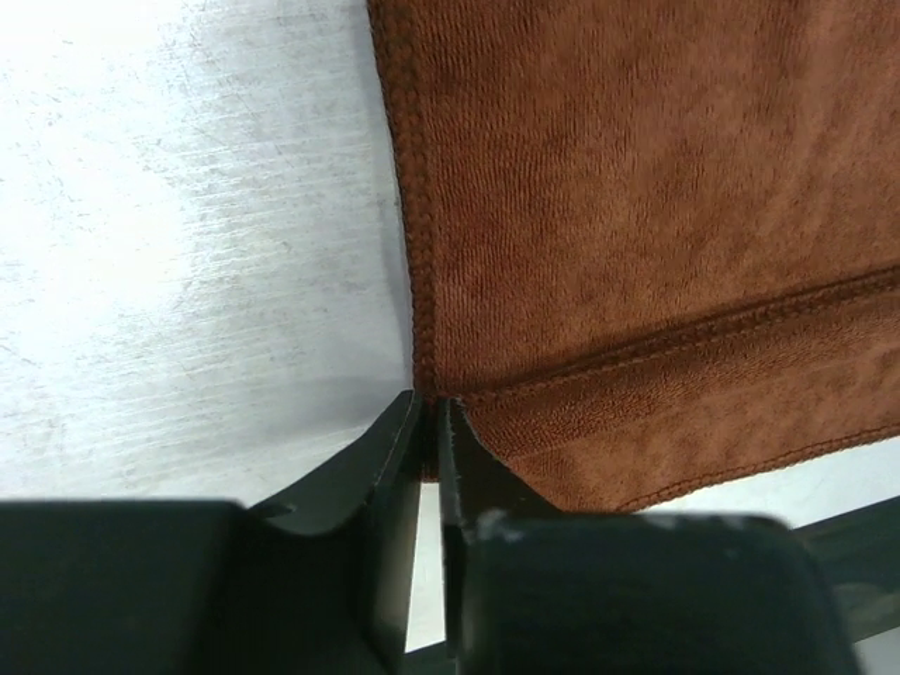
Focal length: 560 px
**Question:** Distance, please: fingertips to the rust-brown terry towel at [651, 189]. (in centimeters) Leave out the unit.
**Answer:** 8

